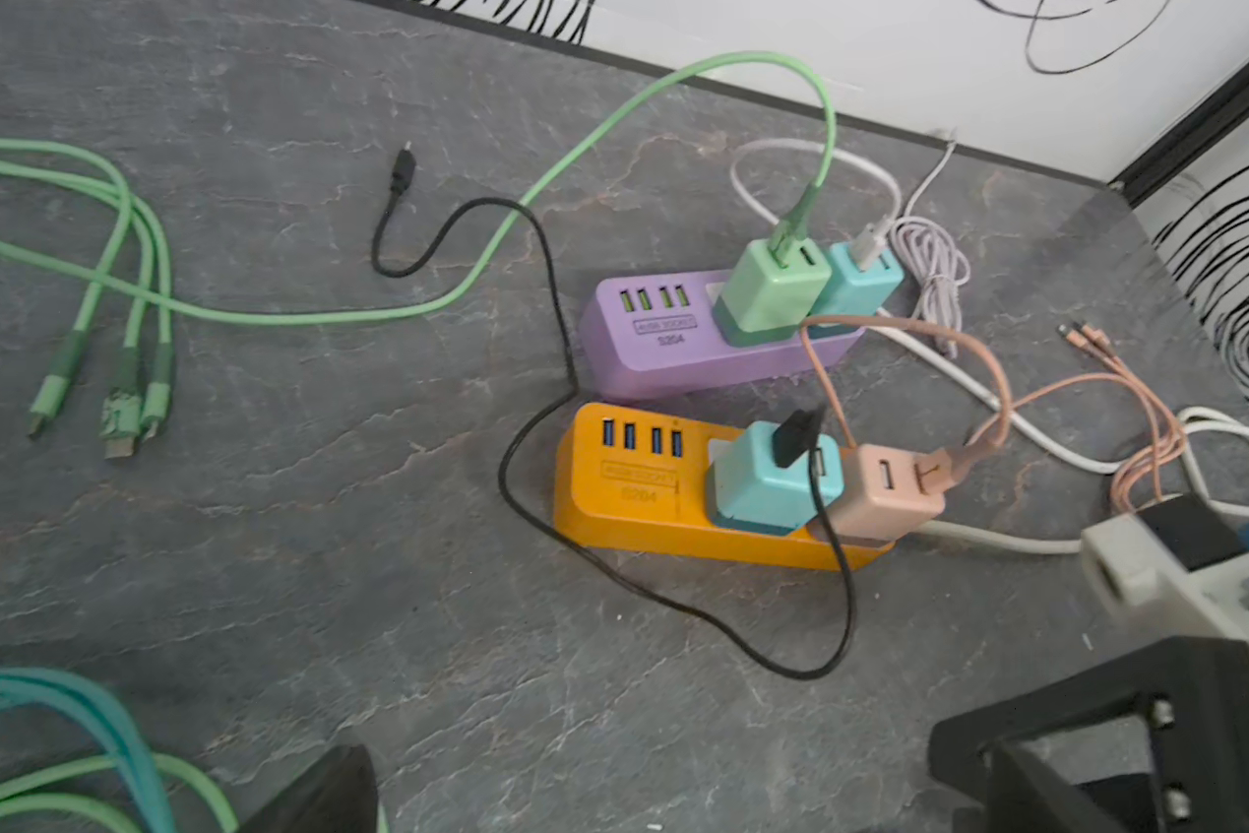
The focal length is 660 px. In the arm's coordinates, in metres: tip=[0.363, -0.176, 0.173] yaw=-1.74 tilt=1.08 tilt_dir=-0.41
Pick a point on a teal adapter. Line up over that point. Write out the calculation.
Teal adapter: at (768, 484)
Spot straight below the gripper: (474, 819)
Error right in the picture: about 0.080 m
Error up in the picture: about 0.098 m
Picture right, in the arm's axes = (cos(yaw), sin(yaw)) = (cos(-1.74), sin(-1.74)) = (-0.168, -0.986)
Picture up, in the arm's axes = (-sin(yaw), cos(yaw)) = (0.986, -0.168)
Move = error right * picture right + error up * picture up = 0.080 * (-0.168, -0.986) + 0.098 * (0.986, -0.168) = (0.083, -0.095) m
New position = tip + move = (0.363, -0.176) + (0.083, -0.095) = (0.446, -0.271) m
Length of the move = sqrt(0.083^2 + (-0.095)^2) = 0.126 m
Lined up before moving (within 0.02 m)? 0.126 >= 0.02, so no
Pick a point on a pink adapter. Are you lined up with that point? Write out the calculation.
Pink adapter: at (886, 494)
Spot straight below the gripper: (474, 819)
Error right in the picture: about 0.132 m
Error up in the picture: about 0.102 m
Picture right, in the arm's axes = (cos(yaw), sin(yaw)) = (cos(-1.74), sin(-1.74)) = (-0.168, -0.986)
Picture up, in the arm's axes = (-sin(yaw), cos(yaw)) = (0.986, -0.168)
Move = error right * picture right + error up * picture up = 0.132 * (-0.168, -0.986) + 0.102 * (0.986, -0.168) = (0.078, -0.147) m
New position = tip + move = (0.363, -0.176) + (0.078, -0.147) = (0.441, -0.323) m
Length of the move = sqrt(0.078^2 + (-0.147)^2) = 0.166 m
Lined up (within 0.02 m)? 0.166 >= 0.02, so no
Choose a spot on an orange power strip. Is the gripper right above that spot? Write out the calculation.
Orange power strip: at (640, 504)
Spot straight below the gripper: (474, 819)
Error right in the picture: about 0.045 m
Error up in the picture: about 0.102 m
Picture right, in the arm's axes = (cos(yaw), sin(yaw)) = (cos(-1.74), sin(-1.74)) = (-0.168, -0.986)
Picture up, in the arm's axes = (-sin(yaw), cos(yaw)) = (0.986, -0.168)
Move = error right * picture right + error up * picture up = 0.045 * (-0.168, -0.986) + 0.102 * (0.986, -0.168) = (0.093, -0.062) m
New position = tip + move = (0.363, -0.176) + (0.093, -0.062) = (0.456, -0.238) m
Length of the move = sqrt(0.093^2 + (-0.062)^2) = 0.112 m
Lined up (within 0.02 m)? 0.112 >= 0.02, so no
